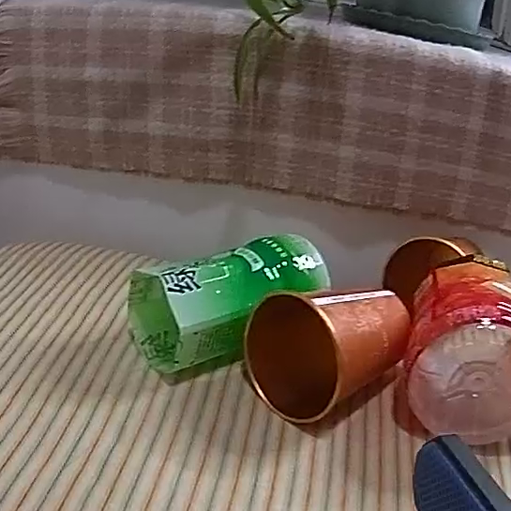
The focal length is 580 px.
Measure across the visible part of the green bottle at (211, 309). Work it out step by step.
Real size ≈ 12.6 cm
Edges: (131, 331), (329, 278)
Size in pixels = √((329 - 131)² + (331 - 278)²) = 205 px
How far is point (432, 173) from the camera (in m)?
0.405
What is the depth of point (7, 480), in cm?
25.8
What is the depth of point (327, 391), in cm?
31.6
